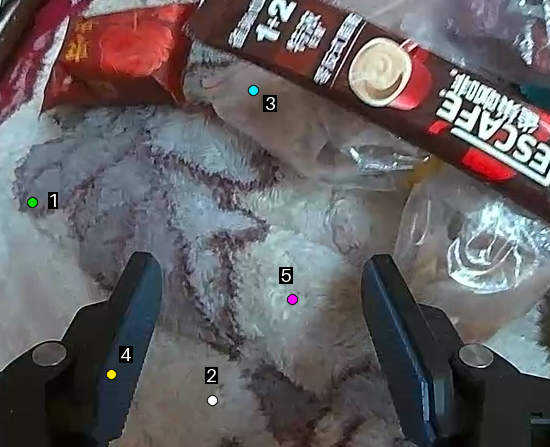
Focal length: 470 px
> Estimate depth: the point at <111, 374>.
80 mm
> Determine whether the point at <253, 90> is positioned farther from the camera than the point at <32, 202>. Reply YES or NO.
NO
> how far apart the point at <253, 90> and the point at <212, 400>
101 mm
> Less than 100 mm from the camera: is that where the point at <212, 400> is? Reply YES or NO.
NO
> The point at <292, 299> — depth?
135 mm
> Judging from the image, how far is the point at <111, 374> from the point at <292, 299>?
65 mm
